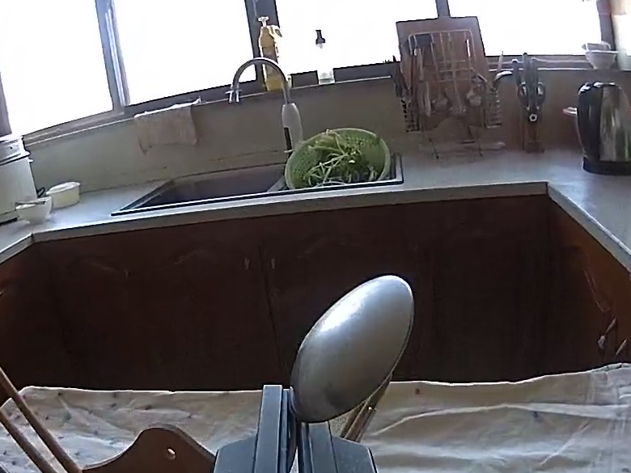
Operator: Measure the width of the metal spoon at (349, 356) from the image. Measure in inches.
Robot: Around 0.8 in.
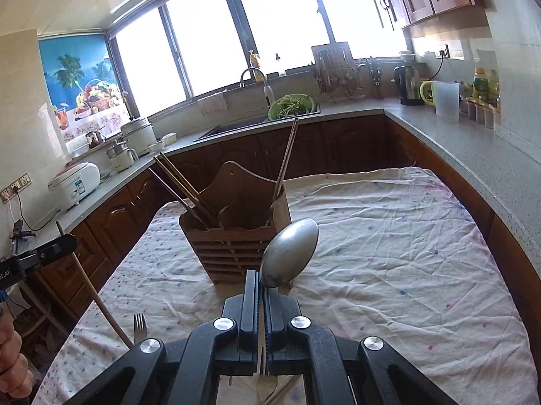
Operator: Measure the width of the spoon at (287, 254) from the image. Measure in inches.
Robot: Around 0.8 in.
